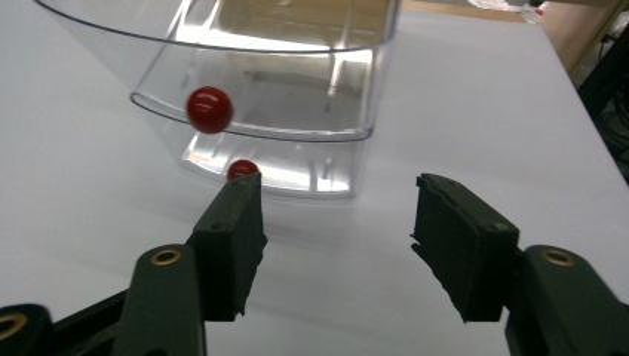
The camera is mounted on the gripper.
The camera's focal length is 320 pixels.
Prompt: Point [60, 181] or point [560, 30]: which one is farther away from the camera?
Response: Point [560, 30]

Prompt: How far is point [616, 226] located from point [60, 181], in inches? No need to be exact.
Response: 13 inches

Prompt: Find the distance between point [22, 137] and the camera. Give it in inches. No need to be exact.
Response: 9 inches

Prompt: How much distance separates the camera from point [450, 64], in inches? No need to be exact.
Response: 12 inches

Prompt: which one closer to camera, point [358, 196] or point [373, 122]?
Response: Point [358, 196]

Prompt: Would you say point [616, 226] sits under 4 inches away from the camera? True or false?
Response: False

